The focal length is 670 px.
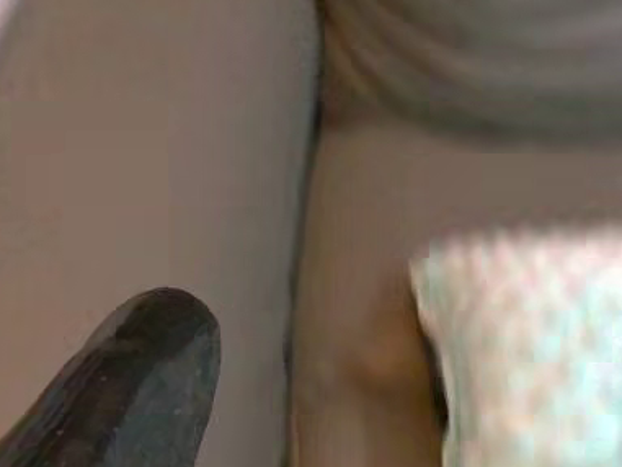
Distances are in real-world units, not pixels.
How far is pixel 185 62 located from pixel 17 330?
0.187 metres

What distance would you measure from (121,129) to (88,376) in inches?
10.76

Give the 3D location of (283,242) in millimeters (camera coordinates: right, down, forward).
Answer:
(-16, 6, 403)

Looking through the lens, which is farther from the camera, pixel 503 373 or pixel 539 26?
pixel 539 26

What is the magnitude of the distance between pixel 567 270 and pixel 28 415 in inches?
11.43

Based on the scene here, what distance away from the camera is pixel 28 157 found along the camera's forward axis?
1.008ft

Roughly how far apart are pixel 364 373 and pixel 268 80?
194mm

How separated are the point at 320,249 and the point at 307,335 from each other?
0.074 metres

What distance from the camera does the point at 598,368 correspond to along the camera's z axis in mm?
270

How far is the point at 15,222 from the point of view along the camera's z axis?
285 millimetres

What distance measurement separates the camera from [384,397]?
0.375 m

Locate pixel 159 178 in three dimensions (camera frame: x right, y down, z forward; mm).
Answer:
(-72, -25, 328)

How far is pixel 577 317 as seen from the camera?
11.47 inches

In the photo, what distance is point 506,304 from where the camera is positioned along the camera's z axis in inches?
12.34

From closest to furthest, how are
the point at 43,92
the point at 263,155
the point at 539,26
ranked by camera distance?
1. the point at 43,92
2. the point at 263,155
3. the point at 539,26

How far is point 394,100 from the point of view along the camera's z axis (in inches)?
21.94

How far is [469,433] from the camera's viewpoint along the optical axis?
289 millimetres

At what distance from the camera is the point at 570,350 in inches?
11.03

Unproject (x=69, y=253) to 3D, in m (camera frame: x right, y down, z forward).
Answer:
(-0.099, 0.009, 0.283)

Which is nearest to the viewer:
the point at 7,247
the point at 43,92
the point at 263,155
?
the point at 7,247

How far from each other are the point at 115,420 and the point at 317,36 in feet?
1.633

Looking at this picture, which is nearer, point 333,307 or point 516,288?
point 516,288

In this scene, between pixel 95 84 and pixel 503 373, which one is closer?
pixel 503 373
